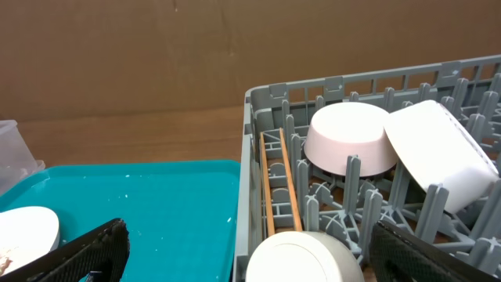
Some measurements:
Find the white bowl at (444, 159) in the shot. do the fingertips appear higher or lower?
lower
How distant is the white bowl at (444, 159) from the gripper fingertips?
around 20.8 cm
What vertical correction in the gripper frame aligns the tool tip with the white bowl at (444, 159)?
3.3 cm down
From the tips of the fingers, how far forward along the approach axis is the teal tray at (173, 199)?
around 22.7 cm
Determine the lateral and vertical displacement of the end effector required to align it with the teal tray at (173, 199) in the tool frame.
11.0 cm left / 16.0 cm down
